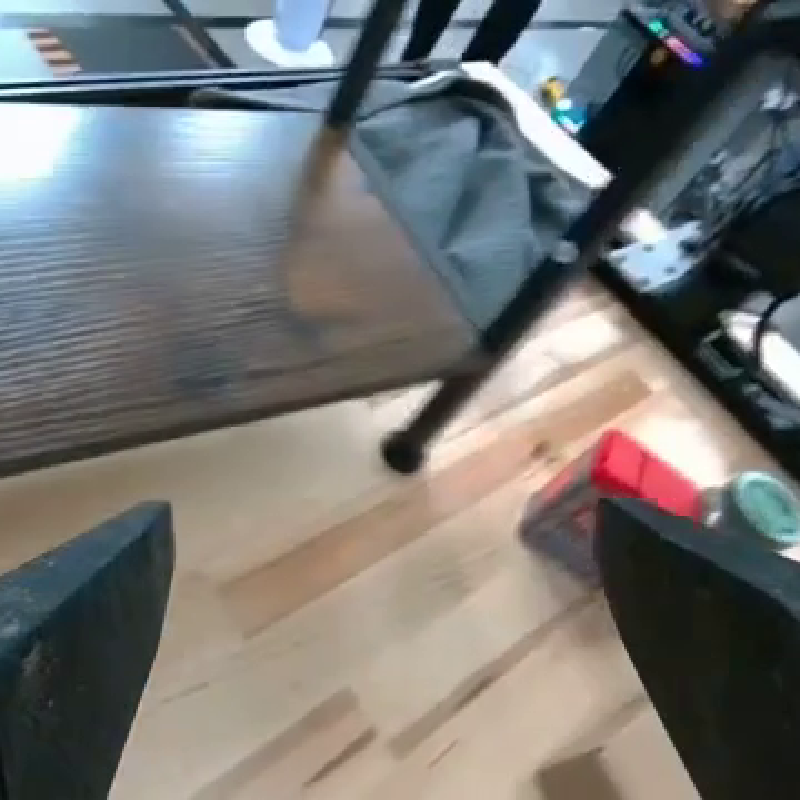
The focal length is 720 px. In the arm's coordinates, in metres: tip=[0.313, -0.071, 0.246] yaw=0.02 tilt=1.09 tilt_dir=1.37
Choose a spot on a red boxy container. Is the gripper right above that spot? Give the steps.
Red boxy container: at (636, 472)
Where the gripper would land: (158, 756)
Error right in the picture ≈ 0.257 m
Error up in the picture ≈ 0.176 m
Picture right, in the arm's axes = (cos(yaw), sin(yaw)) = (cos(0.02), sin(0.02)) = (1.000, 0.020)
Picture up, in the arm's axes = (-sin(yaw), cos(yaw)) = (-0.020, 1.000)
Move = error right × picture right + error up × picture up = 0.257 × (1.000, 0.020) + 0.176 × (-0.020, 1.000) = (0.253, 0.181) m
Target = tip + move = (0.313, -0.071) + (0.253, 0.181) = (0.566, 0.110) m
Length of the move = √(0.253² + 0.181²) = 0.311 m
Lined up (within 0.02 m)? 0.311 ≥ 0.02, so no
